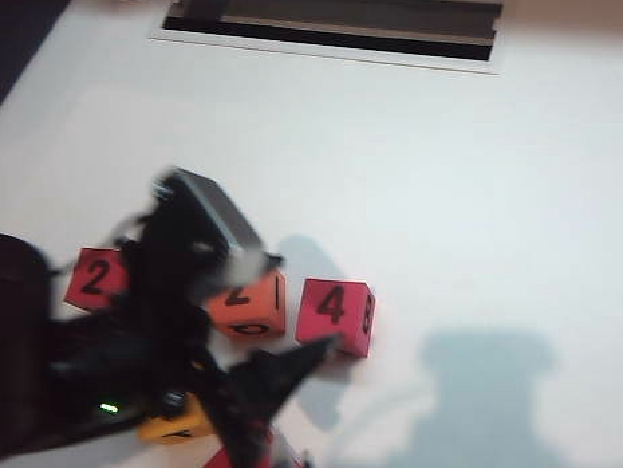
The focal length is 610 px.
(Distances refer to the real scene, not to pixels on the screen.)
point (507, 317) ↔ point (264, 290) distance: 8in.
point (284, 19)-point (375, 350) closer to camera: Point (375, 350).
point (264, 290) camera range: 19in.
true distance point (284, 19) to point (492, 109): 10in.
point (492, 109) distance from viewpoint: 22in.
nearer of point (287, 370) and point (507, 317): Point (287, 370).
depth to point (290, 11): 27in.
